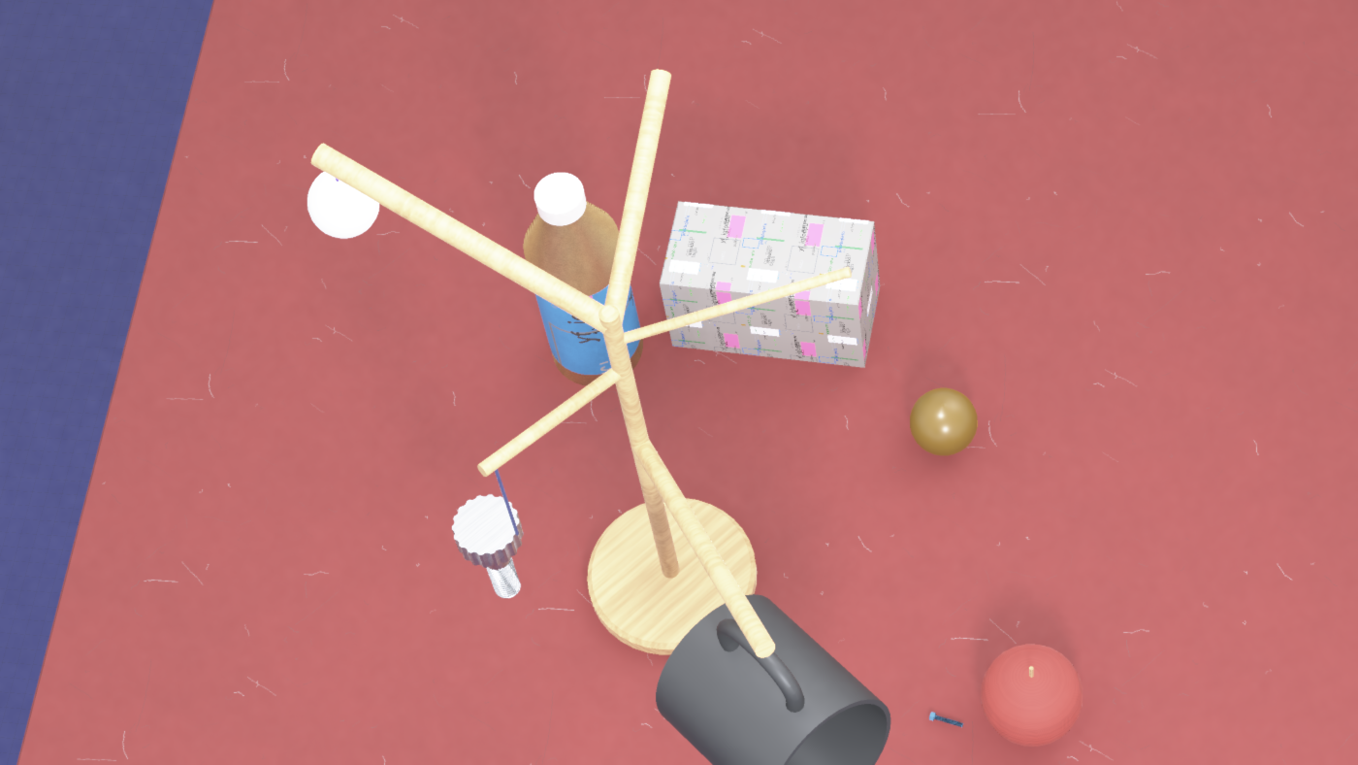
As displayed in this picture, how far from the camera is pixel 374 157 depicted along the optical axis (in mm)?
2056

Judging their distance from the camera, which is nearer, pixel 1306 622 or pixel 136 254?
pixel 1306 622

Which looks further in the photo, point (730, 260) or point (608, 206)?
point (608, 206)

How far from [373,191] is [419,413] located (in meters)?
0.358

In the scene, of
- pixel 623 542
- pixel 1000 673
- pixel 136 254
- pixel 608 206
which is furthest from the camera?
pixel 136 254

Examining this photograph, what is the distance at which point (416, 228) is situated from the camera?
2.022m

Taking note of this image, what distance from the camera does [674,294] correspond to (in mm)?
1894

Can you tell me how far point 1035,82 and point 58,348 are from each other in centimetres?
132.6

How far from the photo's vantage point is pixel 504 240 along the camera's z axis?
2009mm

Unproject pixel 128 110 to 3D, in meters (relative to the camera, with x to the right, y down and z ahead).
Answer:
(-0.583, -0.288, 3.159)

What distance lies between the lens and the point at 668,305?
1.907 meters

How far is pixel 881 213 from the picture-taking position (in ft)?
6.522

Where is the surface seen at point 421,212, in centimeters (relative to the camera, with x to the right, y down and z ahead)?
(-13.9, -9.2, 160.8)

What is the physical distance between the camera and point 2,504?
9.610 ft

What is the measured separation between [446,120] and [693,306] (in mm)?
270

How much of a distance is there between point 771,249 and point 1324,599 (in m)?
0.405

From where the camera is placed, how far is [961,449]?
1.870 metres
